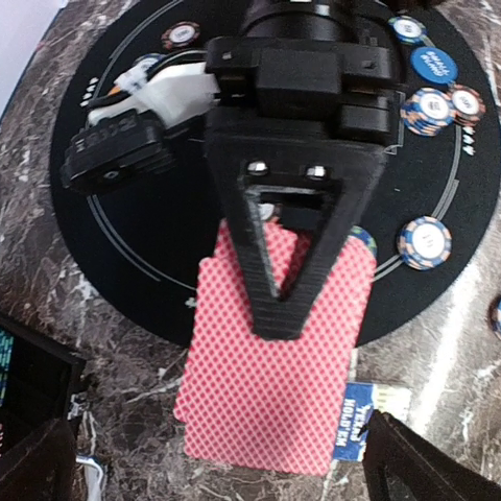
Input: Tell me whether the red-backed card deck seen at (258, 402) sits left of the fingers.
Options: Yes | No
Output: No
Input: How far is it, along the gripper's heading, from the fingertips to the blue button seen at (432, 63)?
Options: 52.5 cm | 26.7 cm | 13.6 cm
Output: 26.7 cm
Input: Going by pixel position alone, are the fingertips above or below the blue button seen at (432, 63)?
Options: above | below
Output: below
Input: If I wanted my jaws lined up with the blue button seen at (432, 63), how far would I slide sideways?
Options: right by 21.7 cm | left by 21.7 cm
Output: right by 21.7 cm
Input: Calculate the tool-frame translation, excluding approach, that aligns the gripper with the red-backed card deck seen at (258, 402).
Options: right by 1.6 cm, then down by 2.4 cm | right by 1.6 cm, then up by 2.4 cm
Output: right by 1.6 cm, then down by 2.4 cm
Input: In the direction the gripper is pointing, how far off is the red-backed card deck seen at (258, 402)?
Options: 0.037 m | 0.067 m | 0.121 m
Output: 0.037 m
